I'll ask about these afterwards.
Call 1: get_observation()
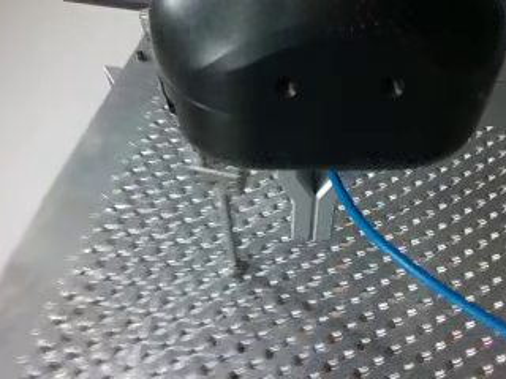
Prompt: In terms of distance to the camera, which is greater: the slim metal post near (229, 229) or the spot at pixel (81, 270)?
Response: the spot at pixel (81, 270)

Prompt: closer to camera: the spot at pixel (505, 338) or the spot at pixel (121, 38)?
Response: the spot at pixel (505, 338)

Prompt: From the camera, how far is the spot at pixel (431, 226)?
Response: 37.6 cm

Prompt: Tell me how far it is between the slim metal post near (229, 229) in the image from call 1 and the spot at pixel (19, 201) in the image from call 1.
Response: 21.8 cm

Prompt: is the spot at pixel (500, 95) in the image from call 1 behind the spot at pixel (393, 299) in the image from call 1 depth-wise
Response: yes

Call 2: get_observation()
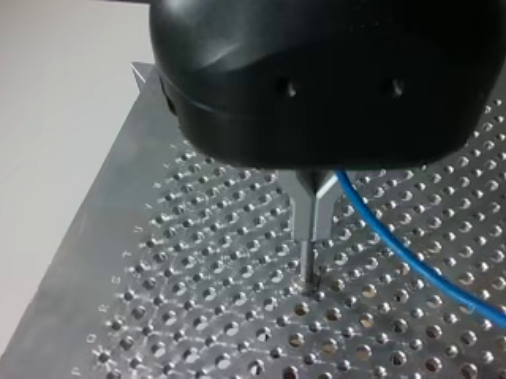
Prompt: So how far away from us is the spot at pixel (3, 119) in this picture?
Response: 45.5 cm

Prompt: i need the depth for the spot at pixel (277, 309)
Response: 29.8 cm

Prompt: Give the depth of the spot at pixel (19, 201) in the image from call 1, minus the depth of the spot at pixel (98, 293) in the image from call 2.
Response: 11.6 cm

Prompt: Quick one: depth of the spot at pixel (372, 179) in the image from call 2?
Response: 35.4 cm

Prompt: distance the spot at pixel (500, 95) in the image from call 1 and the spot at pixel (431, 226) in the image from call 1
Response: 17.8 cm

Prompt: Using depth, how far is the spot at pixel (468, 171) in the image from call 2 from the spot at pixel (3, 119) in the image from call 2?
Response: 40.4 cm

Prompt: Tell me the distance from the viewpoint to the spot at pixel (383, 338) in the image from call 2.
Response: 28.4 cm

